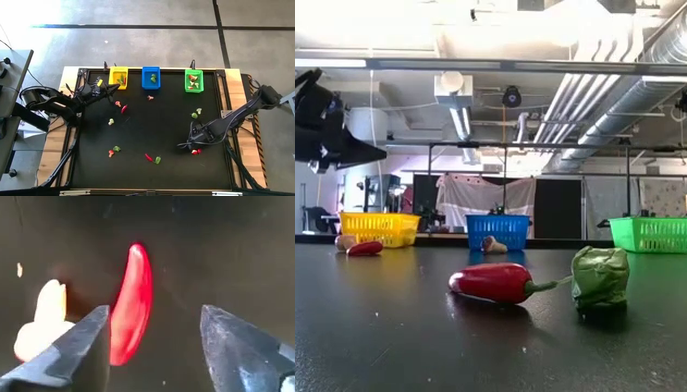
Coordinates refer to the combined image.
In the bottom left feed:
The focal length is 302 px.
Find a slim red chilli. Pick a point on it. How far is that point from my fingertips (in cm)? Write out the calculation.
Where the fingertips would meet: at (163, 318), depth ≈ 10.9 cm
Slim red chilli: at (132, 303), depth ≈ 13.1 cm
Ahead = object depth - fingertip depth = 13.1 - 10.9 = 2.2 cm
Right of the fingertips ≈ -1.1 cm
Down from the fingertips ≈ -0.3 cm
Total distance = √(ahead² + right² + down²) = √(2.2² + (-1.1)² + (-0.3)²) = 2.5 cm
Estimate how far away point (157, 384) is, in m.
0.171
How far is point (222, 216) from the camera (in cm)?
11.9
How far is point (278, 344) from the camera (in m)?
0.075
